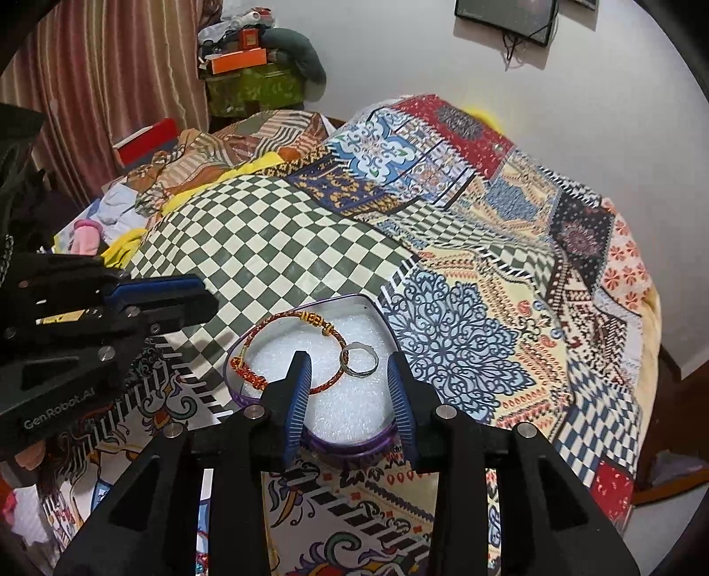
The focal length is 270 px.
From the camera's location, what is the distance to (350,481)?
0.114 meters

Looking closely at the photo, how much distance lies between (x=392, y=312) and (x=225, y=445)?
0.156 meters

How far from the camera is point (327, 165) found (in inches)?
13.57

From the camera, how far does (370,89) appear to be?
1.144m

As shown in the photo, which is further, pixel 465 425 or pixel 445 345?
pixel 445 345

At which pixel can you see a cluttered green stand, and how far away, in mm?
(252, 88), 1049 mm

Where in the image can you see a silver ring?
(360, 360)

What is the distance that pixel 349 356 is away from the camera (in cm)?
15.1

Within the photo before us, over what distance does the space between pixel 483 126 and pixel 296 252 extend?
0.552 meters

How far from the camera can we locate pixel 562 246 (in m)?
0.367

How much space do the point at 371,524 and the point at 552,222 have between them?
0.556 m

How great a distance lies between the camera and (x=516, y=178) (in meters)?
0.443

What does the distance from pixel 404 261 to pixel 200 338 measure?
170mm

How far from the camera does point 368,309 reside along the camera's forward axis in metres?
0.168

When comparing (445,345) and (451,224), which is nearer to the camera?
(445,345)

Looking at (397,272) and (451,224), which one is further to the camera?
(451,224)

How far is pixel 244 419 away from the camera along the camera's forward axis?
7.2 cm

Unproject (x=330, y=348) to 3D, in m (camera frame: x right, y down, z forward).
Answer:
(-0.009, 0.032, 0.156)

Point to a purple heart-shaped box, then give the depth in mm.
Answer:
(357, 448), 103 mm

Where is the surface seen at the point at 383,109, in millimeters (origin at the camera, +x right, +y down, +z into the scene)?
(72, -347, 430)

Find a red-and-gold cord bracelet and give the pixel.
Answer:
[288,319]
